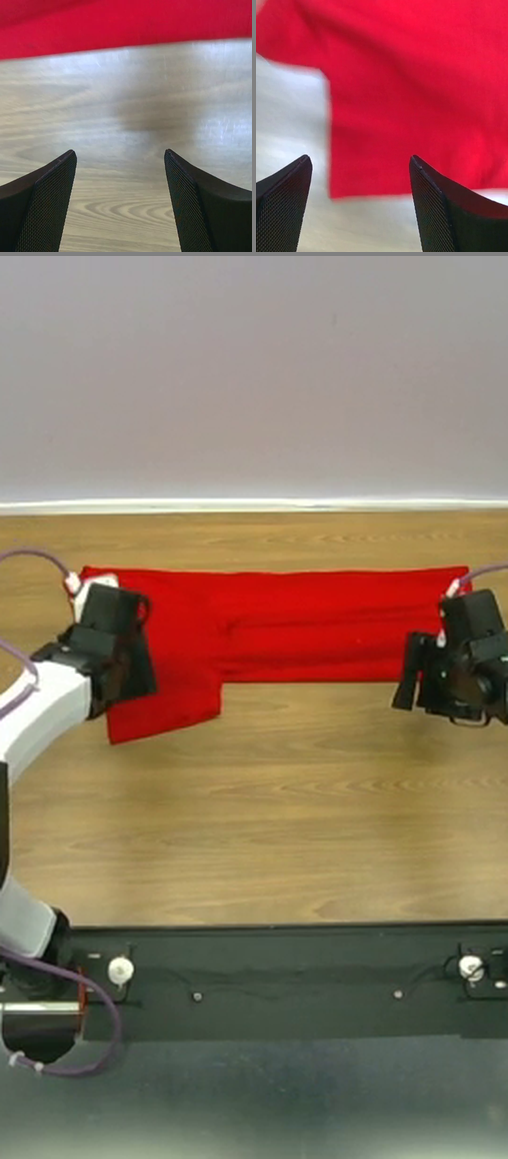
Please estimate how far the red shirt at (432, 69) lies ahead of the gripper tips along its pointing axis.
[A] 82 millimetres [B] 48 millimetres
[A]
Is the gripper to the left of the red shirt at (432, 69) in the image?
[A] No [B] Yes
[B]
